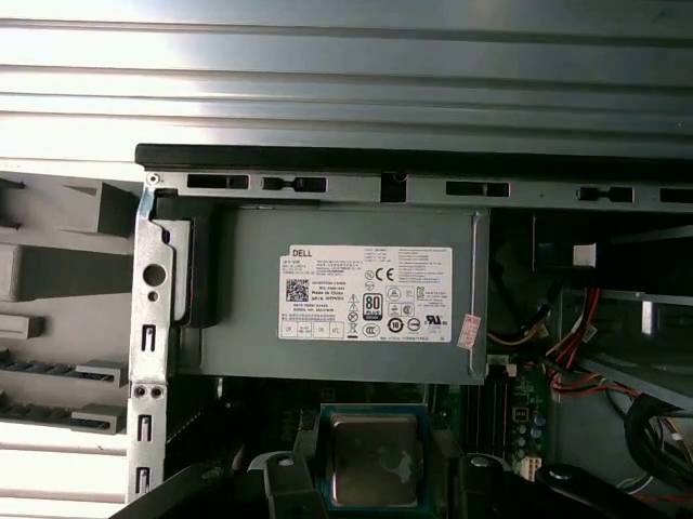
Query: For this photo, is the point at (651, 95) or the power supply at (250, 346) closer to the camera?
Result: the power supply at (250, 346)
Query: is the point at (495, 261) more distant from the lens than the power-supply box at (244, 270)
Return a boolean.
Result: true
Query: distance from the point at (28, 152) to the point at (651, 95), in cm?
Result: 52.4 centimeters
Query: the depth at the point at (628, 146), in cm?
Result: 34.8 centimeters
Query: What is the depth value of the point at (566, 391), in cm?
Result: 31.6 centimeters
